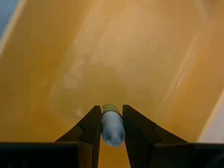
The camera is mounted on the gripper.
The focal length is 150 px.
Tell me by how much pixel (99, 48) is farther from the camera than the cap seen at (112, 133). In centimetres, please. around 6.6 centimetres
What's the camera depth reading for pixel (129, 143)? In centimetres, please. around 8.6 centimetres
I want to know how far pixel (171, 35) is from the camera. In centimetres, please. around 15.8 centimetres
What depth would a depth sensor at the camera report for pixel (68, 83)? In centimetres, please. around 14.8 centimetres
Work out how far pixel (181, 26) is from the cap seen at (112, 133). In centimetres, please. around 13.2 centimetres
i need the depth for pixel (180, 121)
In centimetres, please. around 14.7 centimetres
